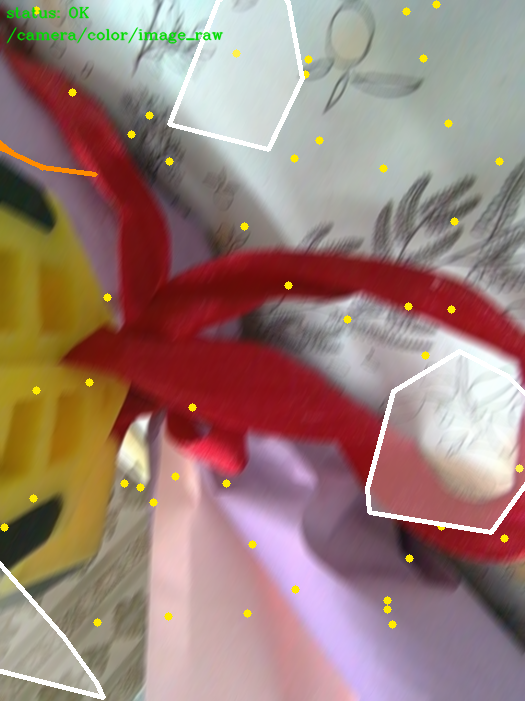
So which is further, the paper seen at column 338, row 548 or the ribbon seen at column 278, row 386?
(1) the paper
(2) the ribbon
(1) the paper
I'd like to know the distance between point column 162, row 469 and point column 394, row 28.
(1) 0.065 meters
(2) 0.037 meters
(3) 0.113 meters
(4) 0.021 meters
(3) 0.113 meters
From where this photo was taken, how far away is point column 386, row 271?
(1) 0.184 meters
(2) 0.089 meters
(2) 0.089 meters
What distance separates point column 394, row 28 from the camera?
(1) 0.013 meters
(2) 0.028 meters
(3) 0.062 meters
(3) 0.062 meters
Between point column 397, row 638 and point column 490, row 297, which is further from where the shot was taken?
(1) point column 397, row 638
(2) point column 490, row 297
(1) point column 397, row 638
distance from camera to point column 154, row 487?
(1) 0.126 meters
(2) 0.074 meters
(1) 0.126 meters
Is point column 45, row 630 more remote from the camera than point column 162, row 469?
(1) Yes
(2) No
(1) Yes
